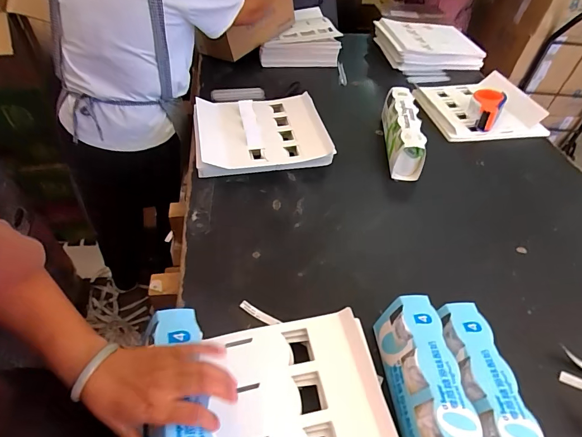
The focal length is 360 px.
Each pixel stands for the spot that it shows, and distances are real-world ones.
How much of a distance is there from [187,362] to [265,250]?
32.8 cm

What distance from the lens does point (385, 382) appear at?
535 millimetres

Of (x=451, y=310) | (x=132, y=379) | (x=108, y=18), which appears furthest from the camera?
(x=108, y=18)

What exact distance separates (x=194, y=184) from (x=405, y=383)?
57.2 centimetres

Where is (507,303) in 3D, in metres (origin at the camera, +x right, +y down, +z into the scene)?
(0.390, 0.152, 0.653)

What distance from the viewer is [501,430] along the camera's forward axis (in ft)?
1.39

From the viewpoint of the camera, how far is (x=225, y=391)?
0.38m

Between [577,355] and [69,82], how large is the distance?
1147 mm

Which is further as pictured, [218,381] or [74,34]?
[74,34]

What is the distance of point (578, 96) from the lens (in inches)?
72.37

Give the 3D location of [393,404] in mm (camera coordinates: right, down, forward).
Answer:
(143, 259, 506)

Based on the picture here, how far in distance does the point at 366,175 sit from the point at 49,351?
0.72 m

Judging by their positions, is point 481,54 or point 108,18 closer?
point 108,18

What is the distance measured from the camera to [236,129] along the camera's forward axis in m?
0.91

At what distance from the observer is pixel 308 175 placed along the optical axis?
860mm

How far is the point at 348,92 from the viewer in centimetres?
114.5

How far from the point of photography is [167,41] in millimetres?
831

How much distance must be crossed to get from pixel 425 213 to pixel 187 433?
2.121 feet

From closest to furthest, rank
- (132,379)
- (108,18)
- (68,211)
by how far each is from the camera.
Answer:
(132,379) → (108,18) → (68,211)

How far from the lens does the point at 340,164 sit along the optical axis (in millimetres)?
910

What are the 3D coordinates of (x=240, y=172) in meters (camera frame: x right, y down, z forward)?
(-0.116, -0.106, 0.831)

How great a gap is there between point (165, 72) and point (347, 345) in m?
0.73

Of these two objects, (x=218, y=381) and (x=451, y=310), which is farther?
(x=451, y=310)
